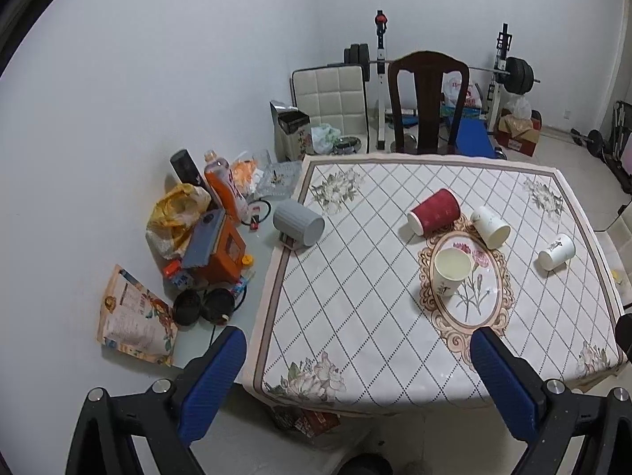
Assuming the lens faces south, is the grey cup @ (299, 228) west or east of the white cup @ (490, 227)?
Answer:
east
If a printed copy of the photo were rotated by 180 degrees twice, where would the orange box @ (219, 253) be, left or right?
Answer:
left
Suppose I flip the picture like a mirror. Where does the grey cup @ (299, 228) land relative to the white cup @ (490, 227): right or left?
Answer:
right
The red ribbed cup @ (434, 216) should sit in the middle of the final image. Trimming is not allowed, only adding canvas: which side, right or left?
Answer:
right
